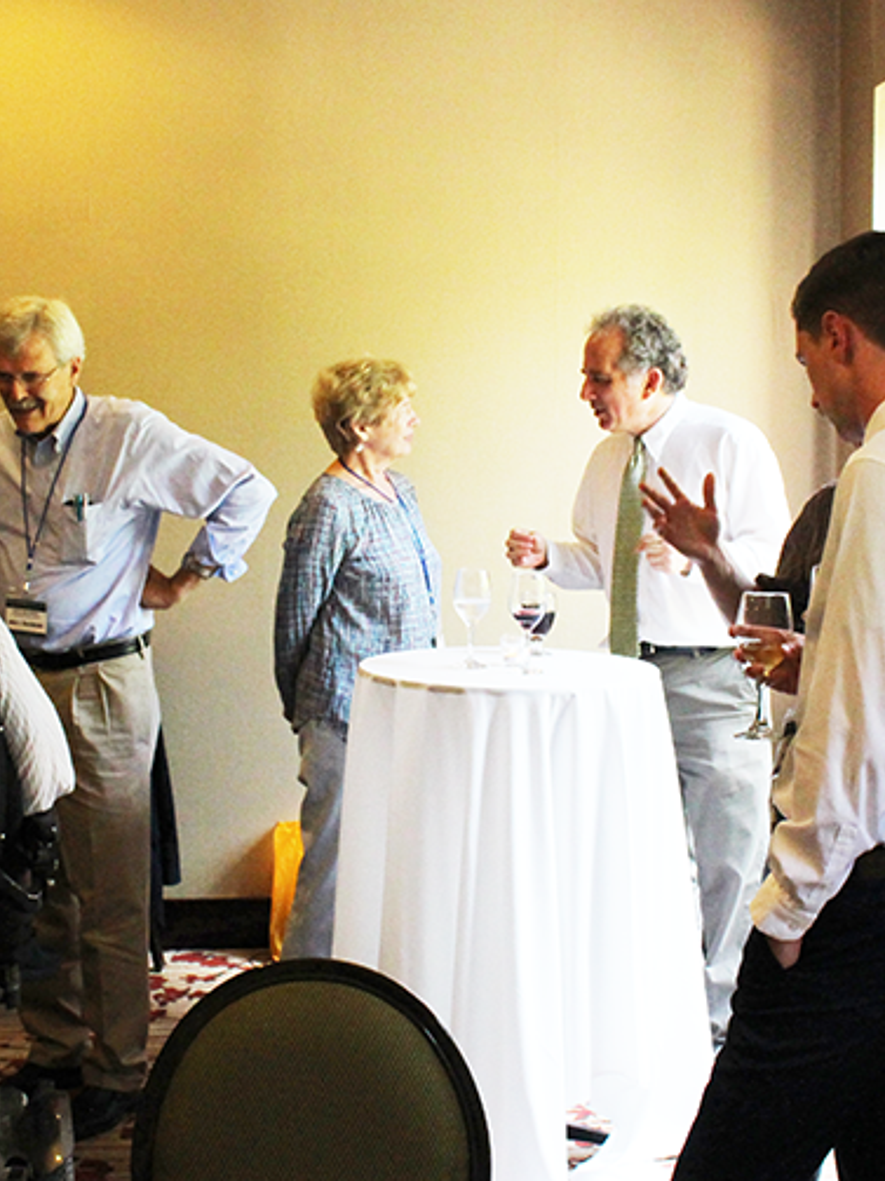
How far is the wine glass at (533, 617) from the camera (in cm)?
310.2
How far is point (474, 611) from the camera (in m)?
3.307
